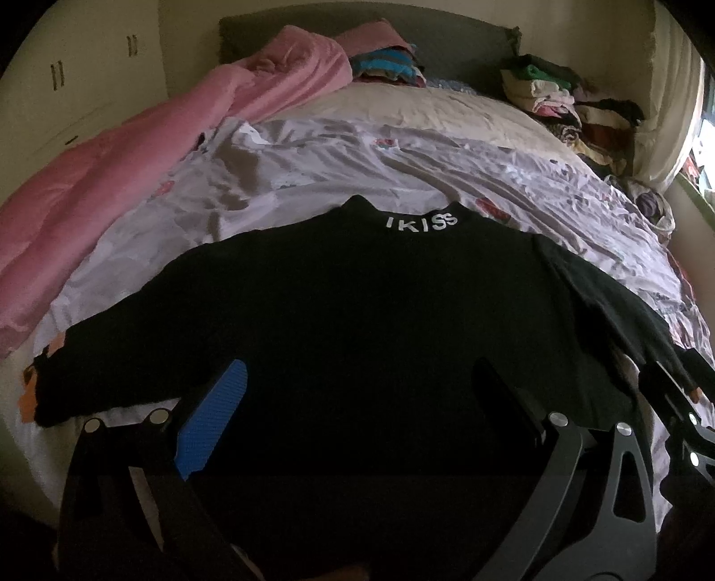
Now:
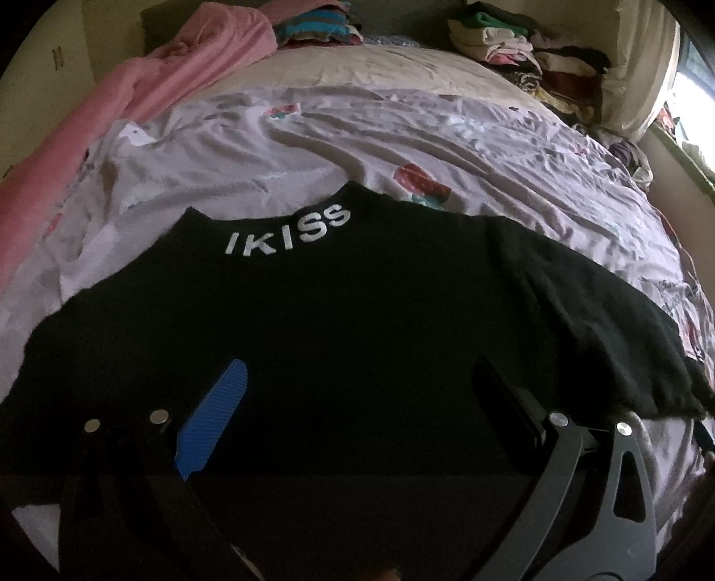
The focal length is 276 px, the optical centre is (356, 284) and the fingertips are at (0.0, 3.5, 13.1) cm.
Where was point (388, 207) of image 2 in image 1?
[477, 219]
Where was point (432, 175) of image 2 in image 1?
[498, 206]
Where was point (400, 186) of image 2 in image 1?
[480, 209]
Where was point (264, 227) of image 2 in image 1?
[408, 217]
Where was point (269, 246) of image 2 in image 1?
[414, 228]
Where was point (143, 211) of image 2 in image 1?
[301, 191]
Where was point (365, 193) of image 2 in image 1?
[464, 209]
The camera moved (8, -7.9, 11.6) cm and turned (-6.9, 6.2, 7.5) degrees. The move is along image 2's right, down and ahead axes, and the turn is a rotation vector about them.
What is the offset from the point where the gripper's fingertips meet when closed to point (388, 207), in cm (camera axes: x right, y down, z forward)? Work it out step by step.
Match in image 1: (477, 219)
Lens distortion: too large to triangulate
Estimated depth: about 20.1 cm
Right of the camera: about 2.3 cm
Down from the camera: about -5.8 cm
From the fingertips = (right, down, depth) - fingertips = (2.3, -5.8, 20.1) - (0.0, 3.5, 13.1) = (2.3, -9.3, 7.0) cm
Would the fingertips close on that exact spot? no
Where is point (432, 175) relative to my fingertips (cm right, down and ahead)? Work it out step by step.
Match in image 1: (498, 206)
Lens distortion: too large to triangulate
Estimated depth: about 25.8 cm
Right of the camera: about 7.7 cm
Down from the camera: about -11.1 cm
From the fingertips = (right, down, depth) - fingertips = (7.7, -11.1, 25.8) - (0.0, 3.5, 13.1) = (7.7, -14.6, 12.7) cm
Would the fingertips close on that exact spot? no
